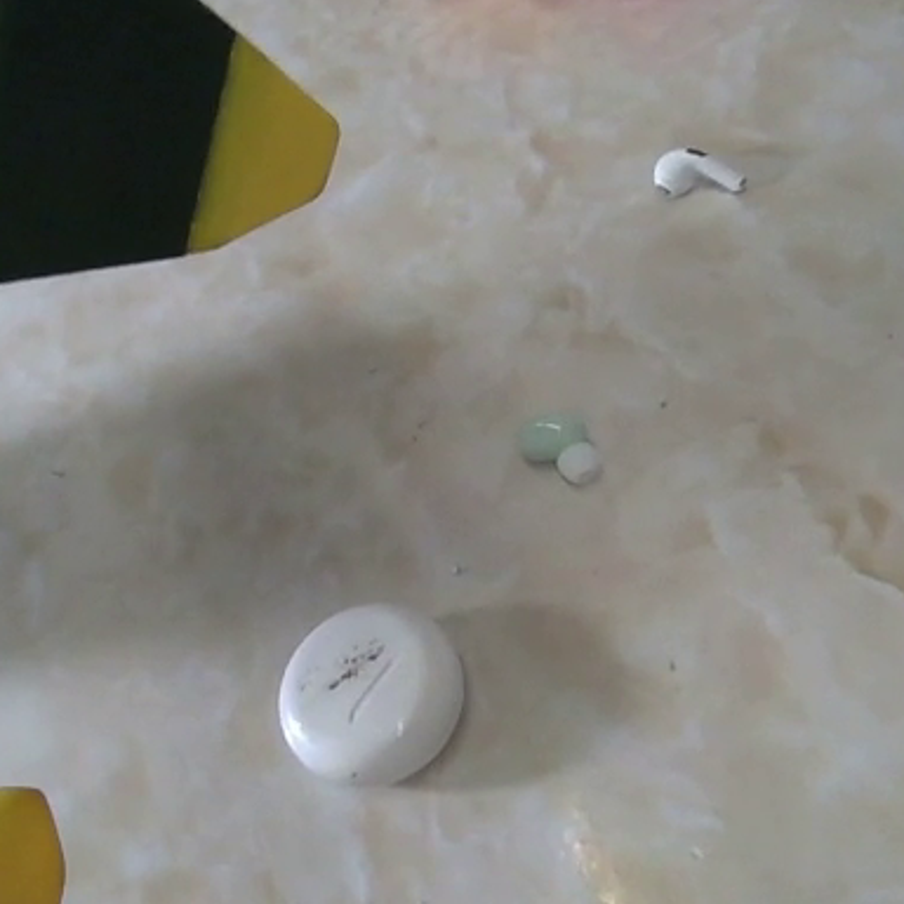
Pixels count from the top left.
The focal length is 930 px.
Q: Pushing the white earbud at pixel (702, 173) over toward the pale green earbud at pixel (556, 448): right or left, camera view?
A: left
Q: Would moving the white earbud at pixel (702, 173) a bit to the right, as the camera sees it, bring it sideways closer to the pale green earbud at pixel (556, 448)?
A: no
